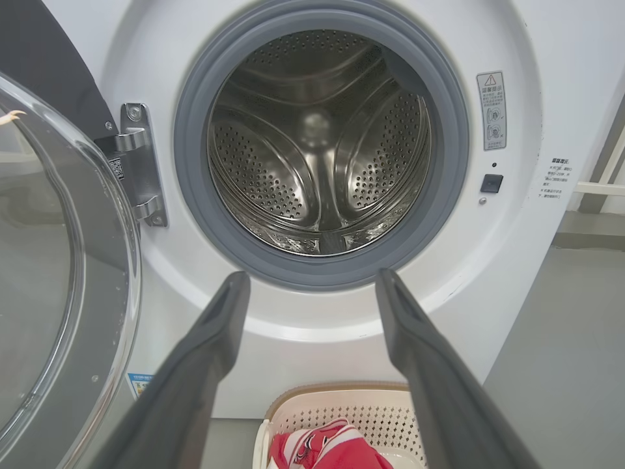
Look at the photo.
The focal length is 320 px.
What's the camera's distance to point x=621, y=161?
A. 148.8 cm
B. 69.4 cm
A. 148.8 cm

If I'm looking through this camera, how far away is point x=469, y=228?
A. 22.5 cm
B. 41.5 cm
B. 41.5 cm

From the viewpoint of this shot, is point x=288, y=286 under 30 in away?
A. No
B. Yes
B. Yes

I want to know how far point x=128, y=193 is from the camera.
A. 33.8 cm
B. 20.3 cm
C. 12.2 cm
A. 33.8 cm

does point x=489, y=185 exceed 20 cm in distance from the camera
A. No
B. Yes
B. Yes

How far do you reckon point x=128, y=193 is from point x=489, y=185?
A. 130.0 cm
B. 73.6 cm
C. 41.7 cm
C. 41.7 cm

